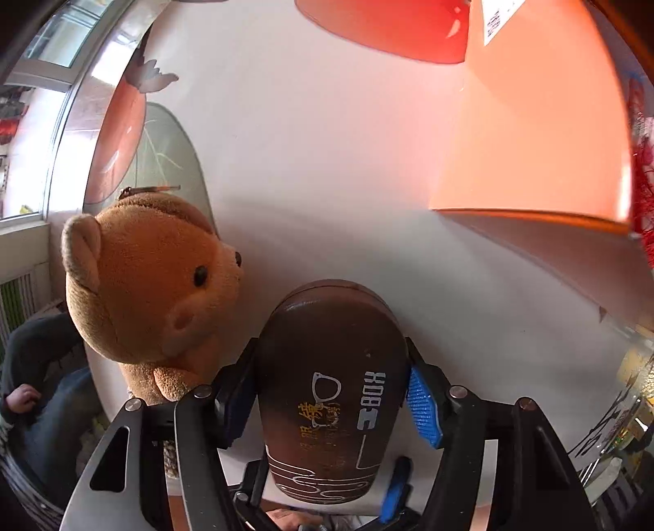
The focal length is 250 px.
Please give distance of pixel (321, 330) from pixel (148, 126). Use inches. 6.2 in
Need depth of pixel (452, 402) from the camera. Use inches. 2.7 in
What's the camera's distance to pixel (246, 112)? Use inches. 4.1 in
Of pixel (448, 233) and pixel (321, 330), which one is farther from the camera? pixel (448, 233)
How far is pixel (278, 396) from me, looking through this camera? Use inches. 3.6 in
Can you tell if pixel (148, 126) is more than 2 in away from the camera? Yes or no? yes
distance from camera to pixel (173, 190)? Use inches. 4.5 in
